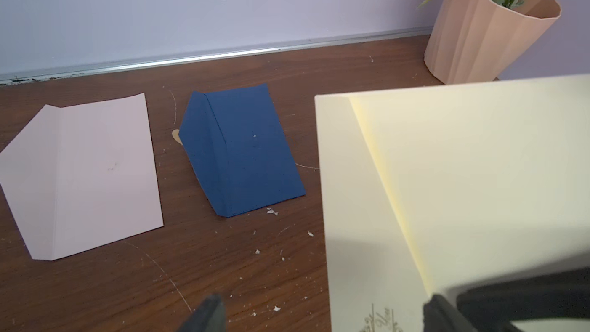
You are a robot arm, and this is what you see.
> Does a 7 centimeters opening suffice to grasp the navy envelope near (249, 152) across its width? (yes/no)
No
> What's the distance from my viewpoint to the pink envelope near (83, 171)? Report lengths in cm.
Estimated at 37.2 centimeters.
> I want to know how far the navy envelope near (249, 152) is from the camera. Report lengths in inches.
Looks like 16.9 inches.
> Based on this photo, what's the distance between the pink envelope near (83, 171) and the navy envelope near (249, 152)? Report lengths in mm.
It's about 213 millimeters.
